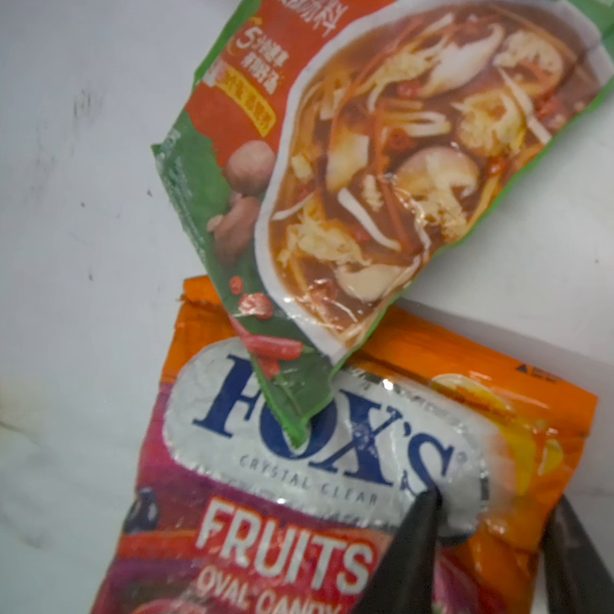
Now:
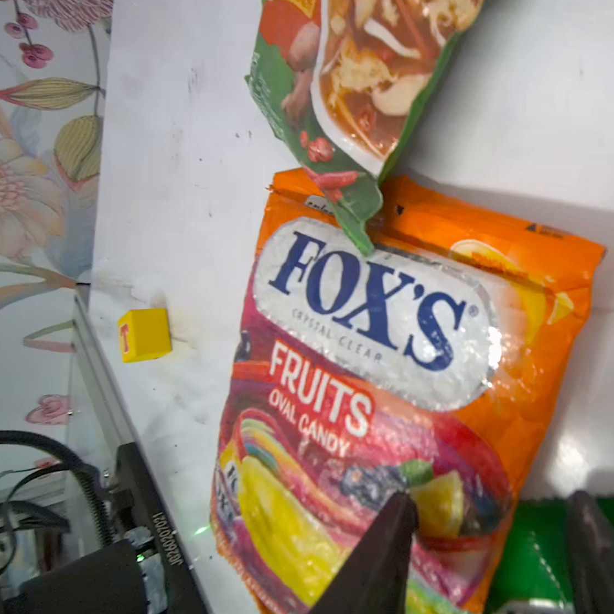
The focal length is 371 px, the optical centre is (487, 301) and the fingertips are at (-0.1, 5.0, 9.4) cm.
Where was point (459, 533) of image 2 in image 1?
out of view
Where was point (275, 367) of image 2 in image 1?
[208, 536]
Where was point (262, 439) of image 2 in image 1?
out of view
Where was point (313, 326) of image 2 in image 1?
[279, 475]
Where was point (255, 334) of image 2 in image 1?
[168, 493]
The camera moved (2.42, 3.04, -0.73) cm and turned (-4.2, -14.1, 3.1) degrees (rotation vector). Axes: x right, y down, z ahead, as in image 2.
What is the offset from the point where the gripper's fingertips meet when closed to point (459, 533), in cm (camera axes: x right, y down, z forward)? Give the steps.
In image 1: out of view, so can't triangulate
Estimated depth: about 9.1 cm
Right of the camera: about -0.7 cm
Down from the camera: about 5.4 cm
Offset = (right, down, depth) - fingertips = (-0.7, 5.4, 9.1) - (-0.1, 5.0, 9.4) = (-0.6, 0.4, -0.3) cm
Is that point where the fingertips would close? yes
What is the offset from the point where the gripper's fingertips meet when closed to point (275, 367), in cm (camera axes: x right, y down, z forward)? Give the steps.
In image 1: (208, 536)
Lens distortion: small
Without the rotation = (208, 536) rotated by (4.2, 14.1, -3.1) degrees = (348, 483)
Parallax in y = 483 - 367 = 116 px
Pixels from centre = 483 - 301 = 182 px
Depth = (focal length * move down - pixels from centre * move ahead) / parallax = (371 * 3.04 - 182 * (-0.73)) / 116 = (1127.84 - (-132.86)) / 116 = 1260.7 / 116 = 10.9 cm
Right of the camera = (x - centre x) * depth / focal length = (275 - 487) * 10.9 / 371 = -6.2 cm
Down from the camera = (y - centre y) * depth / focal length = (367 - 301) * 10.9 / 371 = 1.9 cm
Offset = (right, down, depth) - fingertips = (-6.2, 1.9, 10.9) - (-0.1, 5.0, 9.4) = (-6.1, -3.1, 1.5) cm
Is that point where the fingertips would close? no
